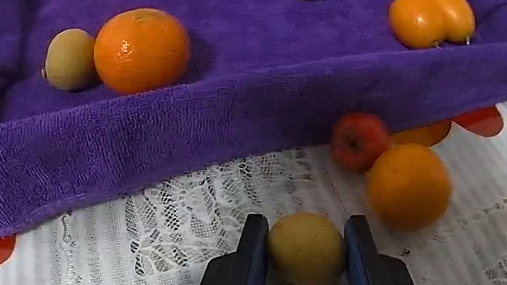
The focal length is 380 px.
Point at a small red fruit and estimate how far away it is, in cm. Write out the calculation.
Pixel: (360, 135)
Opposite edges: (336, 162), (378, 118)
Apparent size = sqrt((378 - 336)^2 + (162 - 118)^2) = 61 px
Actual size: about 2.4 cm
Depth = focal length * actual size / apparent size = 380 * 2.4 / 61 = 15.0 cm
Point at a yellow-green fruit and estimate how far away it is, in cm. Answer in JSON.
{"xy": [306, 248], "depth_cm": 10.5}
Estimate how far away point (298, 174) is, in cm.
14.8
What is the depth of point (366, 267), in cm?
9.1
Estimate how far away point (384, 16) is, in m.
0.229
